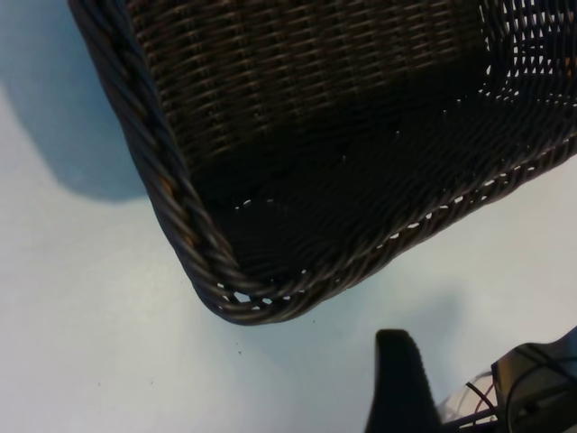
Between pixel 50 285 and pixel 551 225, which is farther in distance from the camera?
pixel 551 225

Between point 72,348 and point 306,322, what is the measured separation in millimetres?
99

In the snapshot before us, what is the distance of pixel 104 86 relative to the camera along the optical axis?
0.398 feet

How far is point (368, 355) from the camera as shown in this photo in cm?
24.6

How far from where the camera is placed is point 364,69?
192 millimetres

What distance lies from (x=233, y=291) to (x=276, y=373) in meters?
0.098

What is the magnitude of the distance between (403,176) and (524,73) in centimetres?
8.2

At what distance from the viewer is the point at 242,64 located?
170mm

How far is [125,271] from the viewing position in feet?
0.558

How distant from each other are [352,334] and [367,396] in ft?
0.137

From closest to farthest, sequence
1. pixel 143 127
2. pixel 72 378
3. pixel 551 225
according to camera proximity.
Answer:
pixel 143 127 → pixel 72 378 → pixel 551 225

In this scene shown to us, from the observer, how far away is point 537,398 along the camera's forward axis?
0.284m

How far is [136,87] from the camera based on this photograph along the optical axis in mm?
119

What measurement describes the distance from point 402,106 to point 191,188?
0.111 m

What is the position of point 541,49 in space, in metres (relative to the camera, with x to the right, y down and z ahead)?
(0.105, -0.066, 0.199)

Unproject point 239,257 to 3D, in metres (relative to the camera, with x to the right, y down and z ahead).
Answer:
(-0.017, 0.016, 0.145)

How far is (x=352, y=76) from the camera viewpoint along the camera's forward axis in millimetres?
191

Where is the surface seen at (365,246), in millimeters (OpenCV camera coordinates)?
(23, 13, 150)

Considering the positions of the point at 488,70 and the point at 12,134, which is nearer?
the point at 12,134

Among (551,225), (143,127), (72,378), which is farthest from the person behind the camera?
(551,225)

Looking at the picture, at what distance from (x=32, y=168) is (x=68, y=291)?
4.4 cm

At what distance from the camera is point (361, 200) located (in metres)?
0.166

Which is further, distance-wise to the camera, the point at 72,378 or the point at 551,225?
the point at 551,225
